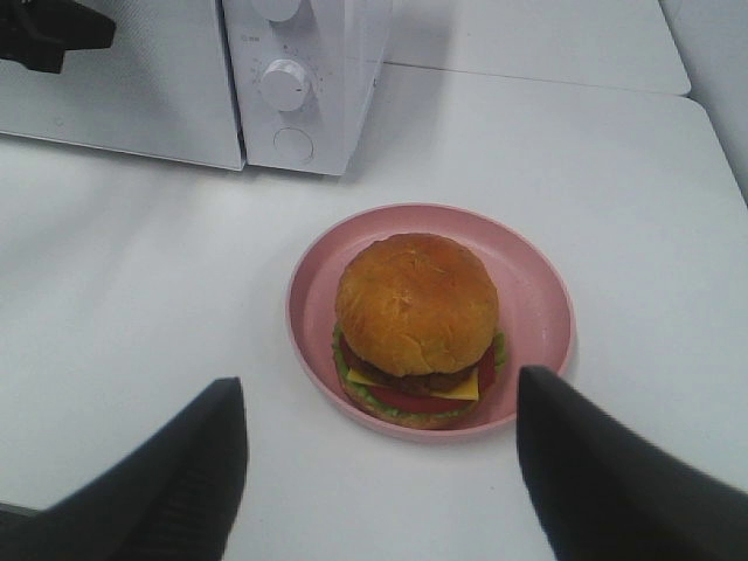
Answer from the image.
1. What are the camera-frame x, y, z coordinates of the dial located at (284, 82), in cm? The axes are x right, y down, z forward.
(-6.9, -13.5, 45.2)
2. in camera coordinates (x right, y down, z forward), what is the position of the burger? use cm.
(2.6, 5.7, 33.6)
